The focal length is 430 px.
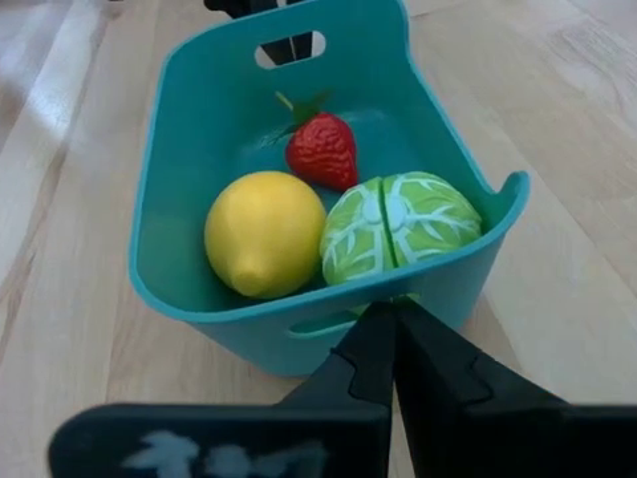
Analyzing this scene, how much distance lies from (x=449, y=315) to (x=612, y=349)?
0.056 metres

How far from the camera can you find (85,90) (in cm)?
31.8

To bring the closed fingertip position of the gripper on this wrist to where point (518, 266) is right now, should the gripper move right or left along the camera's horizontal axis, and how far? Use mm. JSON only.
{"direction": "right", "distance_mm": 56}

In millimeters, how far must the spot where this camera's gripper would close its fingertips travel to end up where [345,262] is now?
26

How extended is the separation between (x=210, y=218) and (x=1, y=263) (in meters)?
0.135

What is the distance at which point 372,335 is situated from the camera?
0.261 ft

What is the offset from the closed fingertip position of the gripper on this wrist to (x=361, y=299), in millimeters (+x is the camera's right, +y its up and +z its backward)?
(-8, 4, 5)

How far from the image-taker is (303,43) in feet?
0.703

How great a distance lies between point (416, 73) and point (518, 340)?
10.9 centimetres

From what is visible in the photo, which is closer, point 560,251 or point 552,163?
point 560,251

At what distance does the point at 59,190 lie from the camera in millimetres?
248

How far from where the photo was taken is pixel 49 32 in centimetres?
40.9

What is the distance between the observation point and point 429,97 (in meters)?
0.158

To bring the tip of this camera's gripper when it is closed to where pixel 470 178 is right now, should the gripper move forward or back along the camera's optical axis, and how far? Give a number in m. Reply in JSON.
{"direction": "forward", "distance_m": 0.027}

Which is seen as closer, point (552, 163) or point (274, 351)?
point (274, 351)

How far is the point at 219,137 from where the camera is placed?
213mm

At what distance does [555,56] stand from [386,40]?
0.106 m

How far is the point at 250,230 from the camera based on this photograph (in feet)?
0.456

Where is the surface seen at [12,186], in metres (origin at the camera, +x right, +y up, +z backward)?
(-0.176, 0.030, -0.259)

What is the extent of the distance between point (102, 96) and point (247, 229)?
23.3 cm

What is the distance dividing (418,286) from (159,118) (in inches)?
4.58

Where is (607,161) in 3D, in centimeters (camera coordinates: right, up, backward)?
(12.5, 3.4, -17.7)

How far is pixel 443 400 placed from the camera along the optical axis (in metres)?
0.062

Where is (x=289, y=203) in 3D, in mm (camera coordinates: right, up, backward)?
(-9, 12, -144)

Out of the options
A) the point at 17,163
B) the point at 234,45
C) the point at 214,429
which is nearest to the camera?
the point at 214,429

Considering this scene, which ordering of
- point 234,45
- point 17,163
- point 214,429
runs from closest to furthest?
point 214,429
point 234,45
point 17,163
